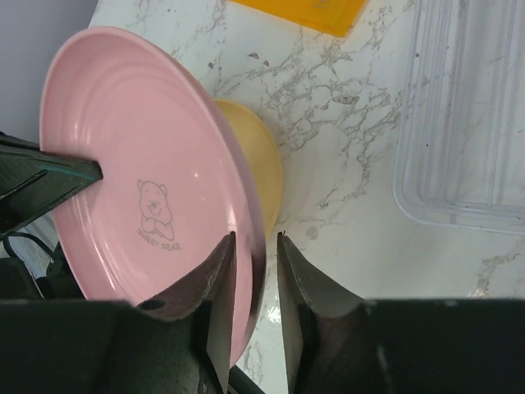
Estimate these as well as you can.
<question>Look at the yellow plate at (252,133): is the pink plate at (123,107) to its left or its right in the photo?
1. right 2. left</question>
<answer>2.</answer>
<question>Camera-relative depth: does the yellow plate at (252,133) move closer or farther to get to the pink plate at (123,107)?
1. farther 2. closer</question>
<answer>2.</answer>
